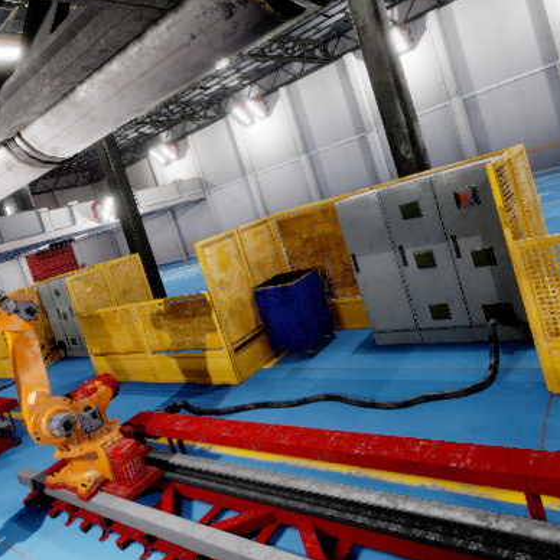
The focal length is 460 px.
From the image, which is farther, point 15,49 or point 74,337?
point 74,337

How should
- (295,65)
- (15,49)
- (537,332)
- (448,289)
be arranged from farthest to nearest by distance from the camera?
(295,65), (15,49), (448,289), (537,332)

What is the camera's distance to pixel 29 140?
2.51 m

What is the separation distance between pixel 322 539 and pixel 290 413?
2.12 m

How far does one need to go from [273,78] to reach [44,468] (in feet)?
77.3

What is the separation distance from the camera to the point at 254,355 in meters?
7.55

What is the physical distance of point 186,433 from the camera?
186 inches

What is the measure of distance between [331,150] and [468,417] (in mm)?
21551

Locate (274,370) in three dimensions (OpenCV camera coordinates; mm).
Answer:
(-120, 1371, 7347)

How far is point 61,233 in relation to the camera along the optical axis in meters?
21.7

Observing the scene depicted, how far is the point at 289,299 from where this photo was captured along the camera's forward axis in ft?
23.9

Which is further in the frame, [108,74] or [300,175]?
[300,175]

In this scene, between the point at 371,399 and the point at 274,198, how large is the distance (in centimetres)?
2283

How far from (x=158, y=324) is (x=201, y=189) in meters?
23.4

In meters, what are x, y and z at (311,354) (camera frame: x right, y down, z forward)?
(0.44, 1.13, 7.41)

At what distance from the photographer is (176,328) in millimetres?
7640

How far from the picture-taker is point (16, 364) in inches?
176

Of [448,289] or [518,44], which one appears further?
[518,44]

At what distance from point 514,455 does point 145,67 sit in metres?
3.11

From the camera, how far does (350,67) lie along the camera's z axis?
22.5 m

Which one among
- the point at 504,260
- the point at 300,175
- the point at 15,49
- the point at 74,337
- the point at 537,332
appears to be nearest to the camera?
the point at 537,332

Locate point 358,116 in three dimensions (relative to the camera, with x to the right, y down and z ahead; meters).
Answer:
(3.87, -8.33, 23.31)

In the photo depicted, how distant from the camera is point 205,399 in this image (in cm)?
700
